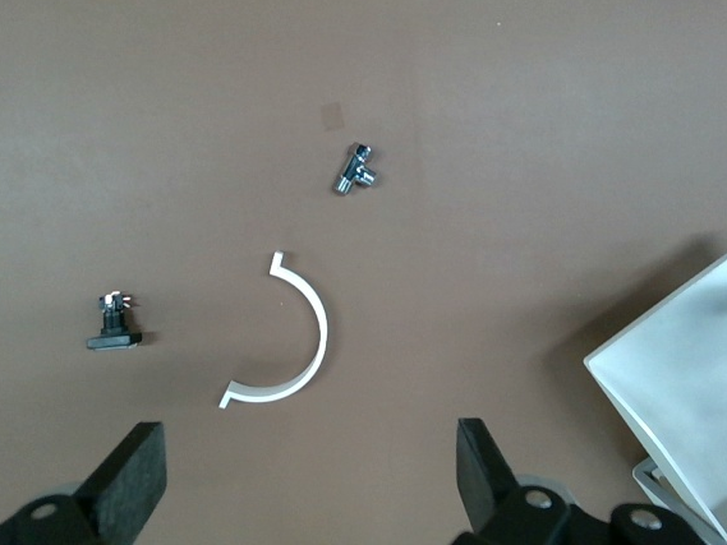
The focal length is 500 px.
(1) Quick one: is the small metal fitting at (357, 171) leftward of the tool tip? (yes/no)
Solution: No.
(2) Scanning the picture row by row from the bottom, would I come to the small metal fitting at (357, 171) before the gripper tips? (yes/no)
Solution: No.
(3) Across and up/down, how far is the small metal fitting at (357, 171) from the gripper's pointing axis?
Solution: 0.023 m right, 0.109 m up.
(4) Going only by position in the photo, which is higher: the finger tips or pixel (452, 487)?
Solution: The finger tips.
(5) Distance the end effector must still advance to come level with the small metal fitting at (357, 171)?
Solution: 0.402 m.
